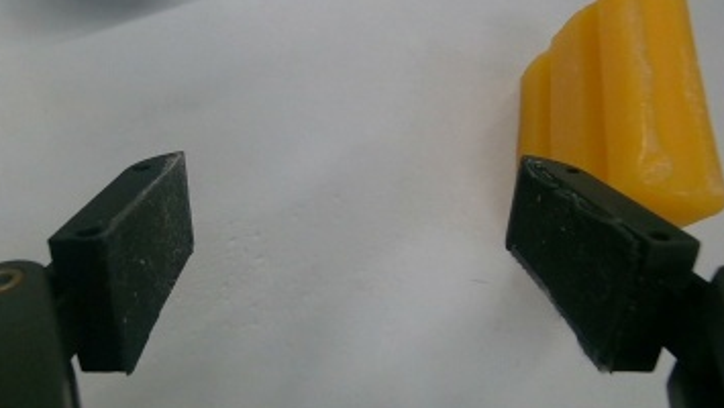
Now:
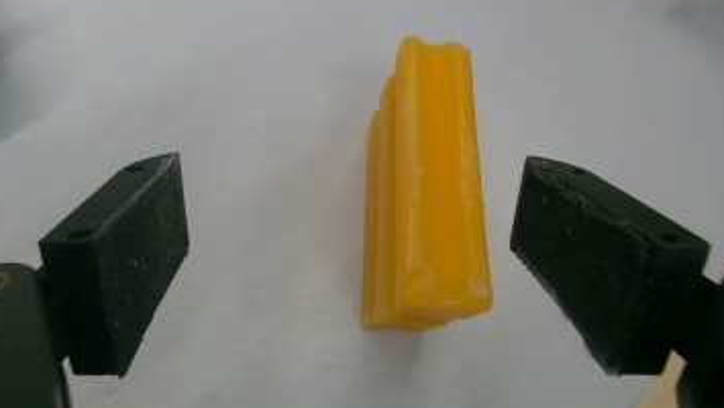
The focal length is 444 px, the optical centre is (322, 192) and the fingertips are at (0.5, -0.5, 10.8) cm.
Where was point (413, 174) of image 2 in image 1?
[642, 72]
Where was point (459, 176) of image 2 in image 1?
[683, 86]
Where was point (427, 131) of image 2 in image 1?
[649, 41]
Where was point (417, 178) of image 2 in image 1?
[646, 76]
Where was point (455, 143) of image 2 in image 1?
[678, 59]
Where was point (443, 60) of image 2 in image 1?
out of view
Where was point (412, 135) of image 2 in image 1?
[637, 40]
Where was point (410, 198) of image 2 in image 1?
[640, 92]
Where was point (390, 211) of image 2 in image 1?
[593, 116]
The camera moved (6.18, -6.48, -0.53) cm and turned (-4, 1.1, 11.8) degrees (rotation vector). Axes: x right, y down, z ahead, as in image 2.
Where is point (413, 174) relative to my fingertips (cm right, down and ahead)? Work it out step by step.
Same point in image 1: (642, 72)
Lens distortion: small
Corrected for the turn = (642, 72) rotated by (4, -1.1, -11.8) degrees = (603, -24)
Shift in y = -24 - 174 = -198 px
Pixels from centre = -24 - 192 = -216 px
Depth = (focal length · move down - pixels from centre · move ahead) / shift = (444 · (-6.48) - (-216) · (-0.53)) / (-198) = (-2877.12 - 114.48) / (-198) = -2991.6 / (-198) = 15.1 cm
Right of the camera = (x - centre x) · depth / focal length = (413 - 322) · 15.1 / 444 = 3.1 cm
Down from the camera = (y - centre y) · depth / focal length = (174 - 192) · 15.1 / 444 = -0.6 cm
Offset = (right, down, depth) - fingertips = (3.1, -0.6, 15.1) - (0.5, -0.5, 10.8) = (2.6, -0.1, 4.3) cm
Between the fingers? no
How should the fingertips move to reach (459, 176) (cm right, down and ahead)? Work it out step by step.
Same point in image 1: (683, 86)
Lens distortion: small
Corrected for the turn = (683, 86) rotated by (4, -1.1, -11.8) degrees = (645, -17)
Shift in y = -17 - 176 = -193 px
Pixels from centre = -17 - 192 = -209 px
Depth = (focal length · move down - pixels from centre · move ahead) / shift = (444 · (-6.48) - (-209) · (-0.53)) / (-193) = (-2877.12 - 110.77) / (-193) = -2987.89 / (-193) = 15.5 cm
Right of the camera = (x - centre x) · depth / focal length = (459 - 322) · 15.5 / 444 = 4.8 cm
Down from the camera = (y - centre y) · depth / focal length = (176 - 192) · 15.5 / 444 = -0.6 cm
Offset = (right, down, depth) - fingertips = (4.8, -0.6, 15.5) - (0.5, -0.5, 10.8) = (4.3, -0.1, 4.7) cm
Between the fingers? no
